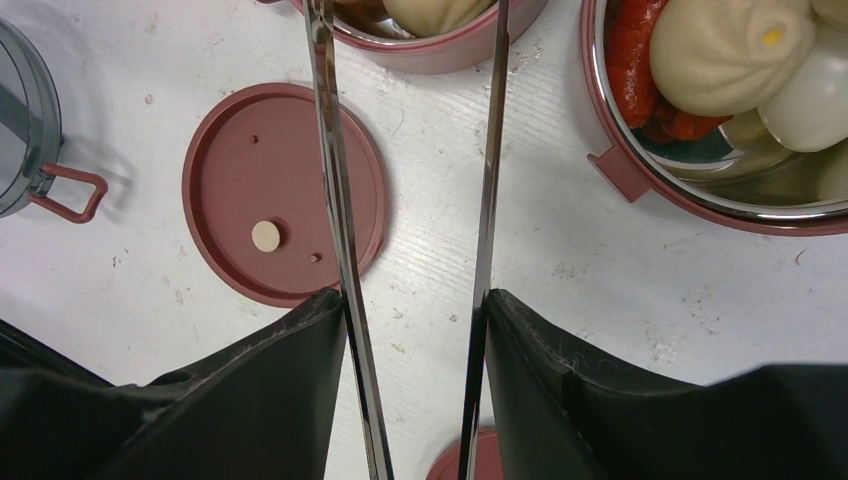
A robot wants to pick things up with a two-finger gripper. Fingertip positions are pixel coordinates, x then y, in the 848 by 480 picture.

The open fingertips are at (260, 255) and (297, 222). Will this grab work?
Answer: Yes

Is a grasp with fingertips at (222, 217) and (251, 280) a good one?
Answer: No

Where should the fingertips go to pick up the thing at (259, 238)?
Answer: [[263, 204], [285, 262]]

